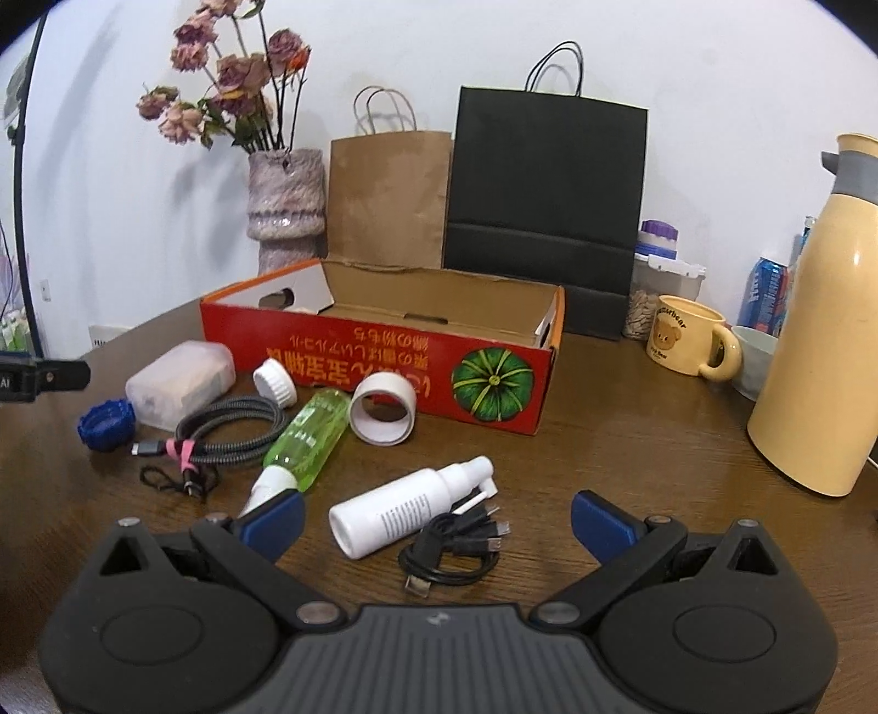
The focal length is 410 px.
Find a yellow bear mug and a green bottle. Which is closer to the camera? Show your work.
Yellow bear mug: at (687, 335), depth ~ 41.5 cm
Green bottle: at (312, 435), depth ~ 23.5 cm
Compare the depths: 23.5 < 41.5
Closer to the camera: green bottle
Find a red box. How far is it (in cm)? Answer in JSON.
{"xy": [477, 343], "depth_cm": 27.5}
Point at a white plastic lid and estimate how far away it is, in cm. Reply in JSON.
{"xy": [659, 263], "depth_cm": 45.9}
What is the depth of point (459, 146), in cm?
46.2
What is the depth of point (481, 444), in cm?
28.7
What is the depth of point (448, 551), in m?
0.193
